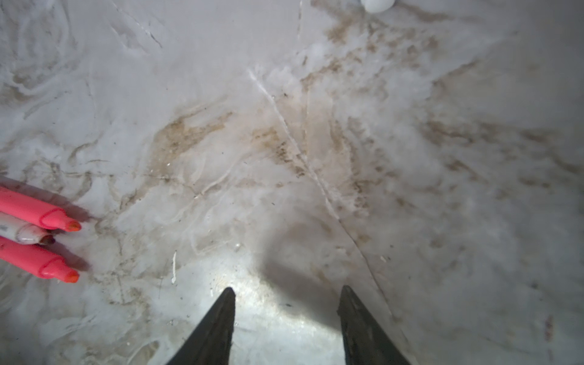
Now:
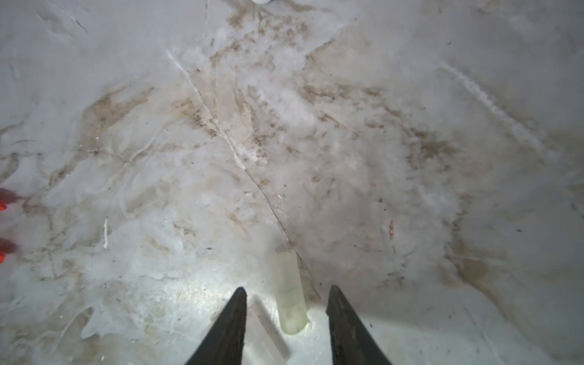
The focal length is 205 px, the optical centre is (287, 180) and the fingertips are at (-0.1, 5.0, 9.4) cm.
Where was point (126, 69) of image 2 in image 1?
[202, 89]
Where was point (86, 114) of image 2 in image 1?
[158, 138]
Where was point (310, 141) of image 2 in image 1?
[431, 195]
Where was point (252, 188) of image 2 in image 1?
[346, 243]
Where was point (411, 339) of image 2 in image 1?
out of view
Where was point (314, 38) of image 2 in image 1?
[447, 58]
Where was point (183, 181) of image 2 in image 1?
[261, 223]
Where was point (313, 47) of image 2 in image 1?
[444, 70]
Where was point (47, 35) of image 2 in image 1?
[122, 50]
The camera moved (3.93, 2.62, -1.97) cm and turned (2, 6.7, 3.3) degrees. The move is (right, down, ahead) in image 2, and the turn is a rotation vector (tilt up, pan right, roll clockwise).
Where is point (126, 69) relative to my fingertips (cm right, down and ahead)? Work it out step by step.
Match in image 1: (202, 89)
Lens distortion: small
With the camera's turn undone = (202, 89) rotated by (-2, -6.7, -3.3) degrees = (169, 98)
Parallax in x = 169 − 126 = 43 px
Pixels from centre = 169 − 287 = -118 px
Depth = (focal length × move right − pixels from centre × move ahead) / parallax = (205 × 3.93 − (-118) × (-1.97)) / 43 = (805.65 − 232.46) / 43 = 573.19 / 43 = 13.3 cm
Right of the camera ≈ -10.4 cm
Down from the camera ≈ -6.8 cm
From the fingertips = (right, down, depth) − fingertips = (-10.4, -6.8, 13.3) − (-0.1, 5.0, 9.4) = (-10.3, -11.8, 3.9) cm
Between the fingers? no
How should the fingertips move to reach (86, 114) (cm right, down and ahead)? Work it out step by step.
Match in image 1: (158, 138)
Lens distortion: small
With the camera's turn undone = (158, 138) rotated by (-2, -6.7, -3.3) degrees = (120, 151)
Parallax in y = 151 − 114 = 37 px
Pixels from centre = 151 − 180 = -29 px
Depth = (focal length × move down − pixels from centre × move ahead) / parallax = (205 × 2.62 − (-29) × (-1.97)) / 37 = (537.1 − 57.13) / 37 = 479.97 / 37 = 13.0 cm
Right of the camera ≈ -12.8 cm
Down from the camera ≈ -3.9 cm
From the fingertips = (right, down, depth) − fingertips = (-12.8, -3.9, 13.0) − (-0.1, 5.0, 9.4) = (-12.7, -8.9, 3.6) cm
Between the fingers? no
